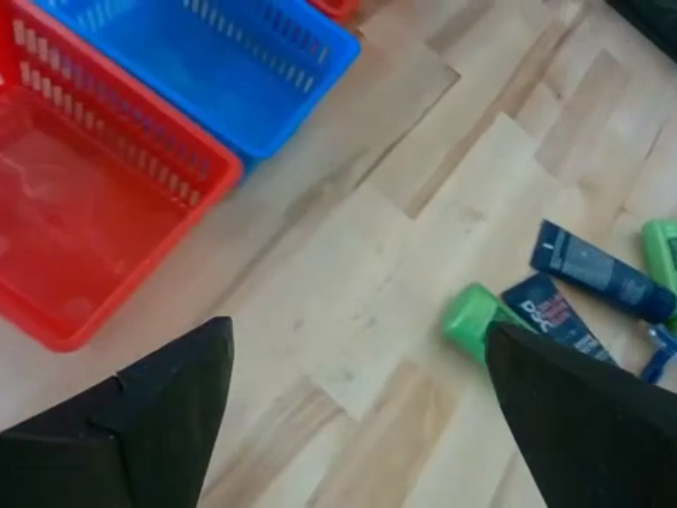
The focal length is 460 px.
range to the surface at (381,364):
10.6 inches
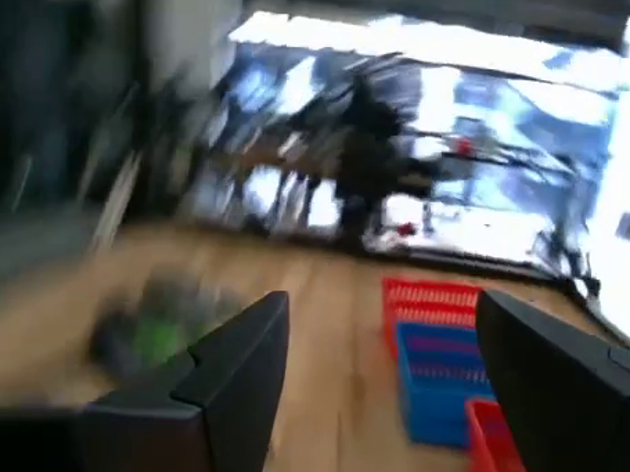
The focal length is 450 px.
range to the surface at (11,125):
32.9 inches
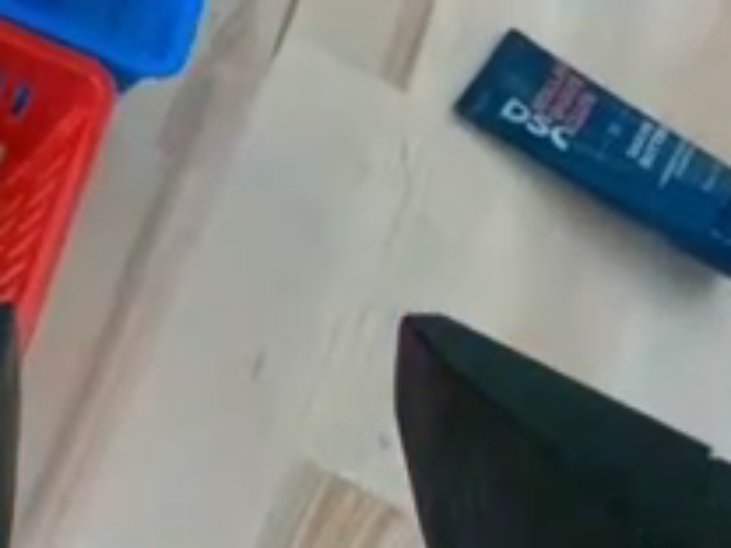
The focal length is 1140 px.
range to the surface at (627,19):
17.4 inches
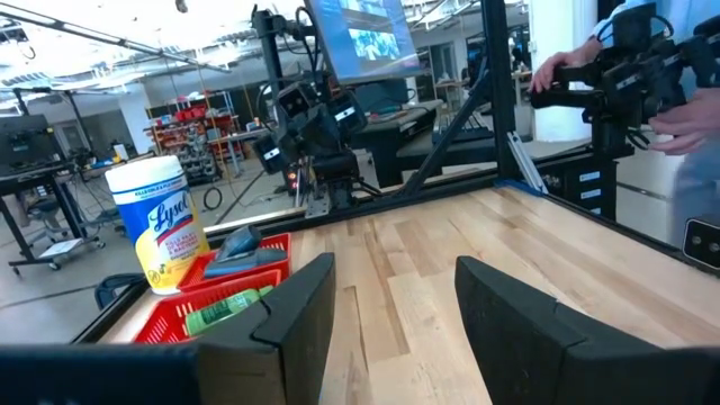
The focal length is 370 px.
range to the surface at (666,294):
14.4 inches
